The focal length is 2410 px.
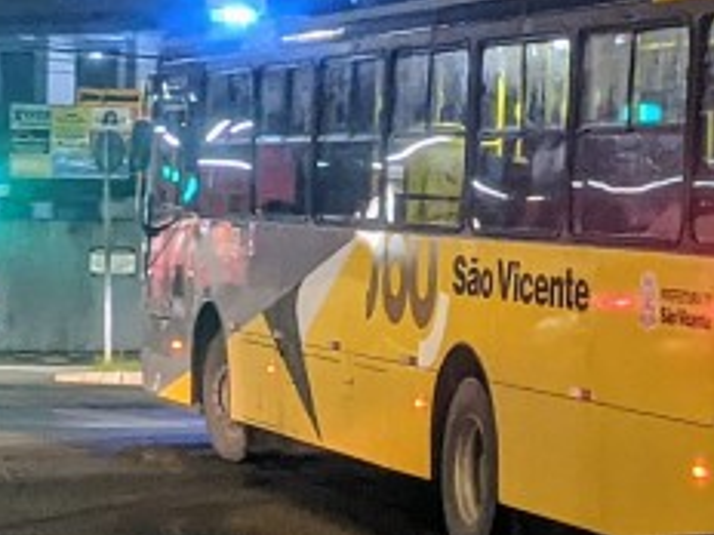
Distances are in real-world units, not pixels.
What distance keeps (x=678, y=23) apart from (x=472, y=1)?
275cm

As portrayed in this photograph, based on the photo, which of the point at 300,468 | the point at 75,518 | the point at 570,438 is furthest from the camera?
the point at 300,468

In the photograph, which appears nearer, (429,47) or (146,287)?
(429,47)

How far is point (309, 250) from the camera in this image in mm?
17222

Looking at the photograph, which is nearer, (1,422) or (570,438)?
(570,438)

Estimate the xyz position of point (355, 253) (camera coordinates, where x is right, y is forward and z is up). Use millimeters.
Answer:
(-9, 16290, 93)

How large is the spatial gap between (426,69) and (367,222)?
4.35 ft

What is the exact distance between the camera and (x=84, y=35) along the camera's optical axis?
219 feet

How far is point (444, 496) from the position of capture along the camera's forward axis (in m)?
14.7

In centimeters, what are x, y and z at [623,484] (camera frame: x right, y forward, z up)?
(138, 1246, -113)

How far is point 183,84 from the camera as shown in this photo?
20.5 meters

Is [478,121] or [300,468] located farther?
[300,468]

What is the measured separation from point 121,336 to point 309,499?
24.0m

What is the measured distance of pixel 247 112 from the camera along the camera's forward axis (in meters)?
18.8

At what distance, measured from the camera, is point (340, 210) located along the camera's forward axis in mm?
16640

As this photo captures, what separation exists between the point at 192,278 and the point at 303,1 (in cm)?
254

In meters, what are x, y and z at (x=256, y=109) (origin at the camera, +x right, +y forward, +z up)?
(-0.76, 18.61, 1.22)

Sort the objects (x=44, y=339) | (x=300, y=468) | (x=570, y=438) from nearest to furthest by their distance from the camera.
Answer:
1. (x=570, y=438)
2. (x=300, y=468)
3. (x=44, y=339)

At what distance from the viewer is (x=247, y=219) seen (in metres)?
18.8

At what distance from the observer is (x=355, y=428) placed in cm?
1632

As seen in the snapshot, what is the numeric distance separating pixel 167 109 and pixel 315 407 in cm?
464

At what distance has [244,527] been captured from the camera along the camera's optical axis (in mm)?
15665

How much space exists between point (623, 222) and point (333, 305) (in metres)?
4.44
